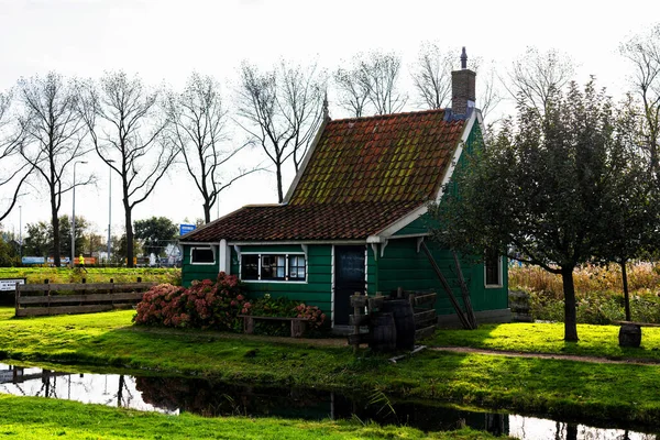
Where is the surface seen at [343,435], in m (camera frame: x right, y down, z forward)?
(0.20, 3.07, 10.26)

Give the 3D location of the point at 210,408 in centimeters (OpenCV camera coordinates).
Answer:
(-210, 332, 1262)

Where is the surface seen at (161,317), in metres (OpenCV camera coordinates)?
(-5.01, 2.89, 21.28)

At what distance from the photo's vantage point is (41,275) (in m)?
34.8

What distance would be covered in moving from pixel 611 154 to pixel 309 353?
819 centimetres

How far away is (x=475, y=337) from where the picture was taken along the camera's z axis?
59.9 ft

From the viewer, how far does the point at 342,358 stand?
15.9 meters

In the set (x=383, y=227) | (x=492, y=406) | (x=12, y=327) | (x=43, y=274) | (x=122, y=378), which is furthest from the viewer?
(x=43, y=274)

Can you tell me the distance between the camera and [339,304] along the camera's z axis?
1939cm

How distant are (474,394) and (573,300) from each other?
18.1ft

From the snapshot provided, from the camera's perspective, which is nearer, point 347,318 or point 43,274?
point 347,318

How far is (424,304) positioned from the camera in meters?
19.5

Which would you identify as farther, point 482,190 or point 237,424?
point 482,190

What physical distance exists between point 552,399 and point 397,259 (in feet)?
24.7

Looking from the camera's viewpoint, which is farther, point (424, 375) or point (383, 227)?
point (383, 227)

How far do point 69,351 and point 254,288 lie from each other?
5266 millimetres

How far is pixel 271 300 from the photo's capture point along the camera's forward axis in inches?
792

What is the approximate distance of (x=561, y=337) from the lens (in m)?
18.0

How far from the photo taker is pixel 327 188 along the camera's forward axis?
75.9ft

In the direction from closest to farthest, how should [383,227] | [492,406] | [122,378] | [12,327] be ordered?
1. [492,406]
2. [122,378]
3. [383,227]
4. [12,327]

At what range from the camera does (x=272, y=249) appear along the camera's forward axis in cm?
2058

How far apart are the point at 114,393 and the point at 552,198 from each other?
10.2 metres

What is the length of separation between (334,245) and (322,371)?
16.2ft
